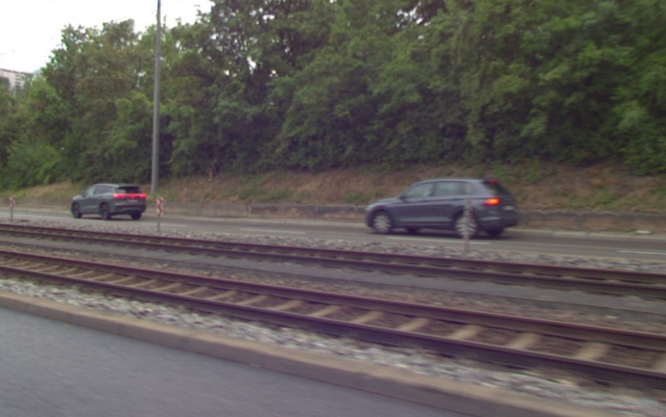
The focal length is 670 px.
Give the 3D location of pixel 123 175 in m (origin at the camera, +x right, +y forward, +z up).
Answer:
(-12.68, 39.33, 1.95)

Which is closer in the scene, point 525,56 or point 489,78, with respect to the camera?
point 489,78

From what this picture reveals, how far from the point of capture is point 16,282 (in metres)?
10.7

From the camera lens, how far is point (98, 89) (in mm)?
40570

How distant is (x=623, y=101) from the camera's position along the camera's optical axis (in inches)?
786

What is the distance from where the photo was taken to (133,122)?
37.2m

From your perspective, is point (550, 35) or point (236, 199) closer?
point (550, 35)

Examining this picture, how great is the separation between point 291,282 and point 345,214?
14608mm

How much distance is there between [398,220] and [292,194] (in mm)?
8943

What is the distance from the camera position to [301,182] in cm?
2837

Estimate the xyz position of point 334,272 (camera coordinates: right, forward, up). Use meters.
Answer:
(0.00, 10.69, -0.98)

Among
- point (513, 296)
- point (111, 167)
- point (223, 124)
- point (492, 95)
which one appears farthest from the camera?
point (111, 167)

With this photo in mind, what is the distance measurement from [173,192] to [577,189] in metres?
20.8

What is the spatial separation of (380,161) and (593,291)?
17766 mm

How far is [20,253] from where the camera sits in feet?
51.8

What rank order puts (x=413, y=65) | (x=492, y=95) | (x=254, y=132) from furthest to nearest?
1. (x=254, y=132)
2. (x=413, y=65)
3. (x=492, y=95)

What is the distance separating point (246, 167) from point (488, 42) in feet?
40.6

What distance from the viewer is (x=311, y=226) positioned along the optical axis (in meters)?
24.7

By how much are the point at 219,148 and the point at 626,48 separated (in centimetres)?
1937

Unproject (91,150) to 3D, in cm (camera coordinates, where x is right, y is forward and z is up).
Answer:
(-1608, 4311, 375)

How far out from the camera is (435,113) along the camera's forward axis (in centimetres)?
2389

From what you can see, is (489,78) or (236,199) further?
(236,199)

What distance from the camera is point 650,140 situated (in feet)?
65.0
